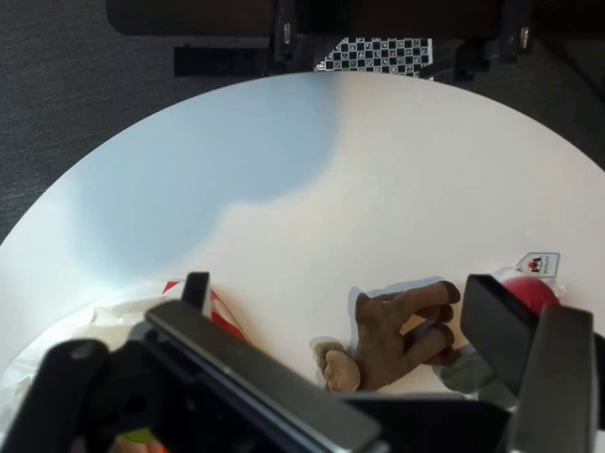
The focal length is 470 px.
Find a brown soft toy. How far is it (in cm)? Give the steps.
Location: (391, 352)
Edge pixels: (314, 350), (449, 329)
Size in pixels = √((449 - 314)² + (350 - 329)²) = 137 px
Actual size ≈ 15.3 cm
Distance from the camera = focal length × actual size / size in pixels = 470 × 15.3 / 137 = 52.5 cm
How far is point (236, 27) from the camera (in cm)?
49.2
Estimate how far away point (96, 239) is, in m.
0.565
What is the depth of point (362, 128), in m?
0.540
